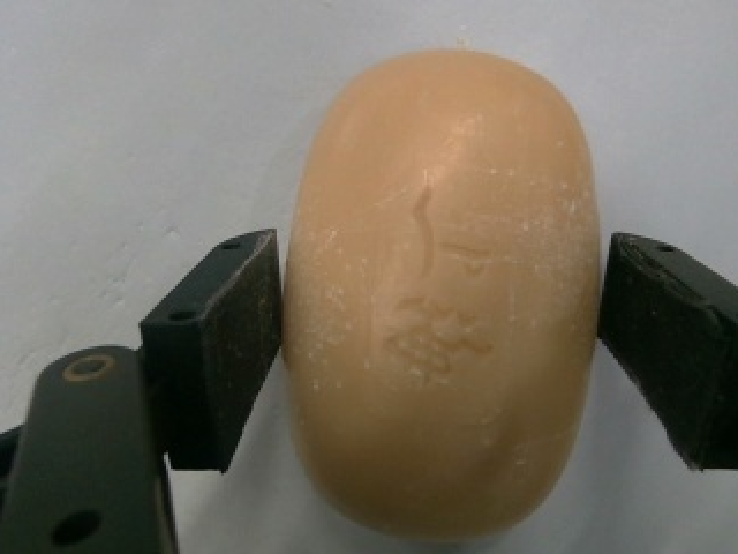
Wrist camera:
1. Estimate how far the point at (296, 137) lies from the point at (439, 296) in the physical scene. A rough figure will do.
Approximately 6 centimetres
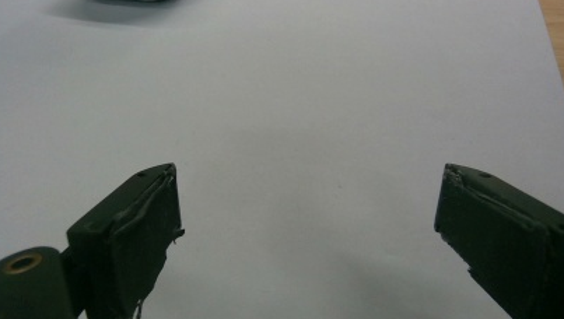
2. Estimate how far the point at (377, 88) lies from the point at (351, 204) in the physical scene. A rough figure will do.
Approximately 9 centimetres
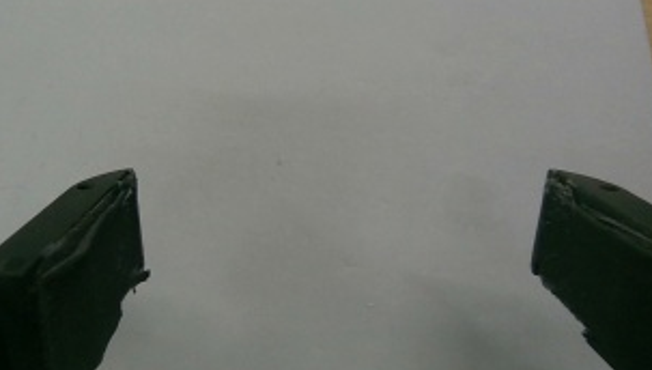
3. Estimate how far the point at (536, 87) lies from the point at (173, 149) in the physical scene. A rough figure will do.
Approximately 13 centimetres
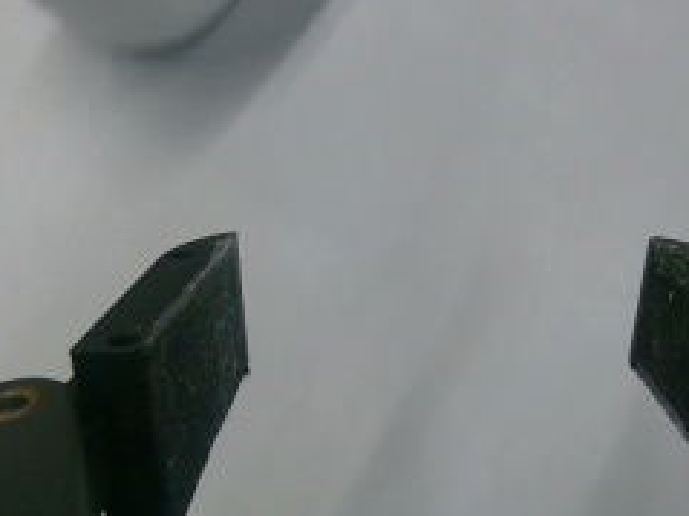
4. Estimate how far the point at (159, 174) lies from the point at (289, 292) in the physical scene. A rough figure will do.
Approximately 6 centimetres
